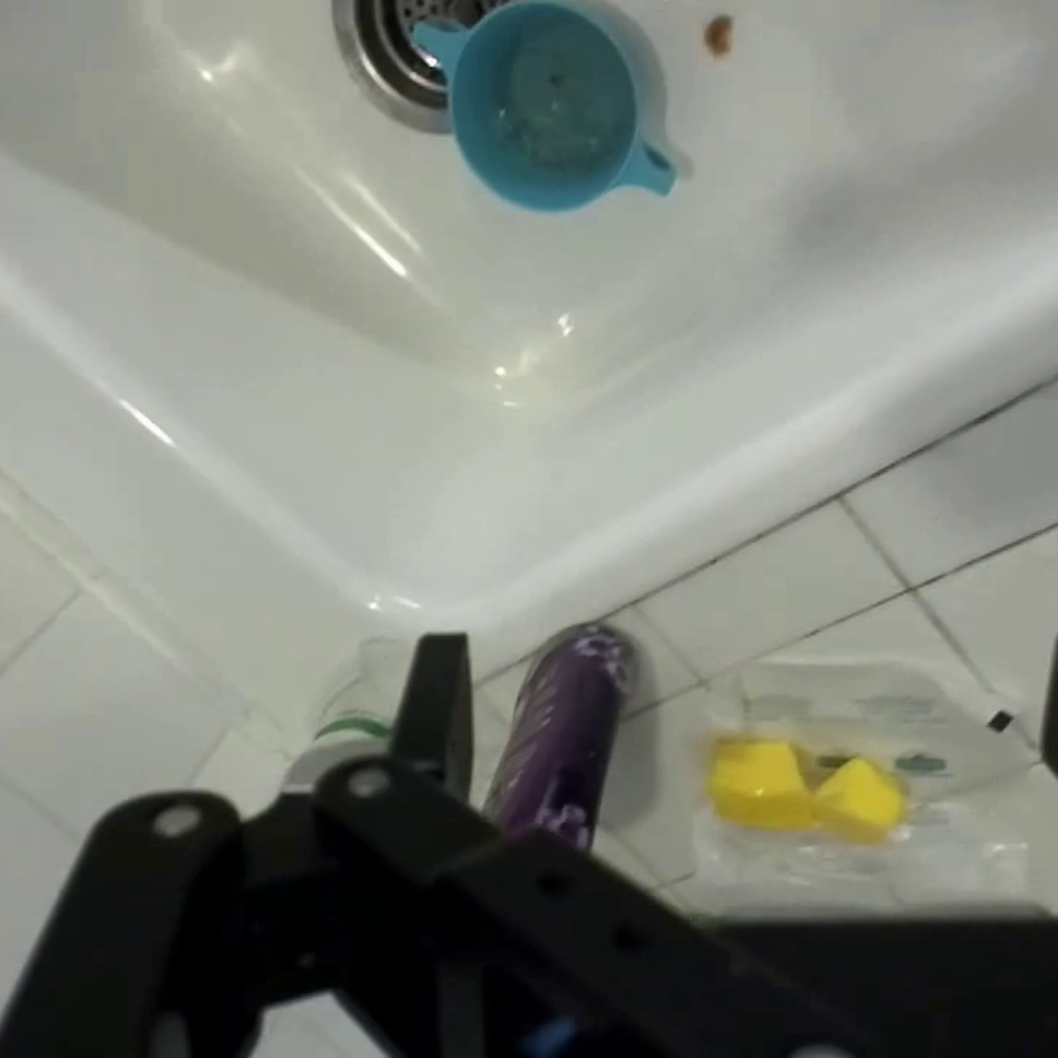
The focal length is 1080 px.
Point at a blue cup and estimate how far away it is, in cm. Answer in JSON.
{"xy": [547, 93], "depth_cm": 53.7}
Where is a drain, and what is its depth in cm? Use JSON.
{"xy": [397, 75], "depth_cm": 56.4}
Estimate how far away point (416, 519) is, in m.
0.564
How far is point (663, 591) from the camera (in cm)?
48.4
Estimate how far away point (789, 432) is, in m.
0.428
